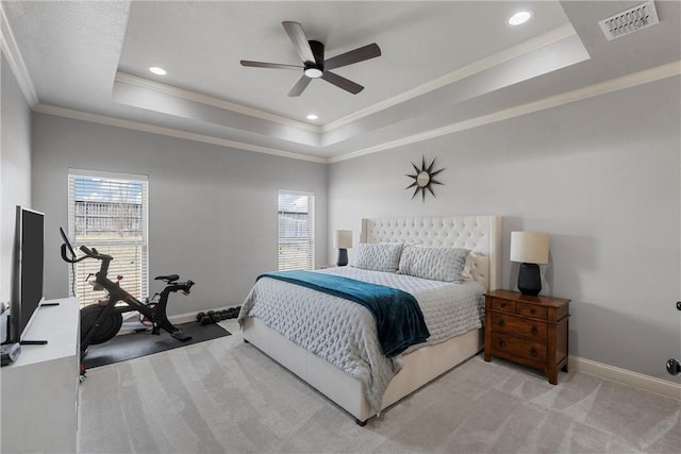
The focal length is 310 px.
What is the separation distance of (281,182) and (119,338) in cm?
319

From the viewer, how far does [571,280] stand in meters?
3.08

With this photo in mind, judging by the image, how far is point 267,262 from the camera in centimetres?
526

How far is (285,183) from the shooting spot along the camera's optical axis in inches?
216

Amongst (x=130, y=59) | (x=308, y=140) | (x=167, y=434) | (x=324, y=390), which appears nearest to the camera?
(x=167, y=434)

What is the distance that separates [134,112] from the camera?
359 cm

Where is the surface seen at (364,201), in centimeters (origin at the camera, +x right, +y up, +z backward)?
(42, 44, -534)

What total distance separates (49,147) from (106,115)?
69 centimetres

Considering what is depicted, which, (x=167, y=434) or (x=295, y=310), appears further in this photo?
(x=295, y=310)

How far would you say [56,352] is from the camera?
1.49 m

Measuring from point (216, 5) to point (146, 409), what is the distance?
3047 mm

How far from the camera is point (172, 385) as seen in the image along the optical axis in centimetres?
266

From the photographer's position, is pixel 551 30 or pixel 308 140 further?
pixel 308 140

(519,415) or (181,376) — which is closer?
(519,415)

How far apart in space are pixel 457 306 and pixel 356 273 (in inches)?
50.9

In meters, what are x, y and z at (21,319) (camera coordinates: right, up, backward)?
(-1.69, -0.49, -1.63)

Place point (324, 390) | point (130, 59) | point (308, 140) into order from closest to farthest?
point (324, 390) → point (130, 59) → point (308, 140)

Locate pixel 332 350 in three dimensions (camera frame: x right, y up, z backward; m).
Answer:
(-0.06, -0.96, -2.40)

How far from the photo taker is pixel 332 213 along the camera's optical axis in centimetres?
602

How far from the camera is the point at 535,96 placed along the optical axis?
10.3 feet

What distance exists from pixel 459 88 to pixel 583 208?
1.72m

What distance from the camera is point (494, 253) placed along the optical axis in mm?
3492

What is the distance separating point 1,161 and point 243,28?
195 centimetres
